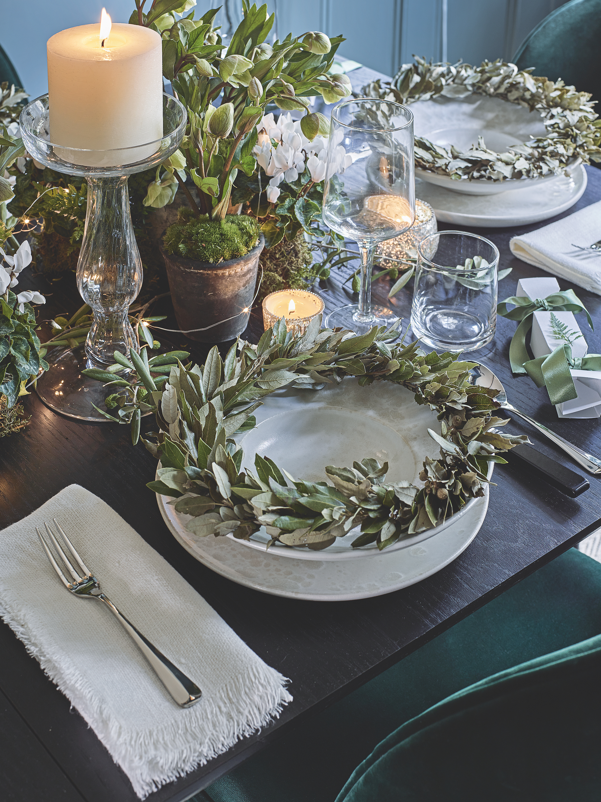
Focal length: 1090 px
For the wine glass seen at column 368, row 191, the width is 3.3 inches.
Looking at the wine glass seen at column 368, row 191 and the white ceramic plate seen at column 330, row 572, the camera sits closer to the white ceramic plate.
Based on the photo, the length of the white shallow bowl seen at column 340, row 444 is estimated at 10.8 inches.
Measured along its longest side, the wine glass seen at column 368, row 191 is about 8.7 inches.
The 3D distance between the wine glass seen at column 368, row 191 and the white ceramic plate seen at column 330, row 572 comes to 15.2 inches.
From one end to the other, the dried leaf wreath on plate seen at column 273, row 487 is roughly 12.4 inches.
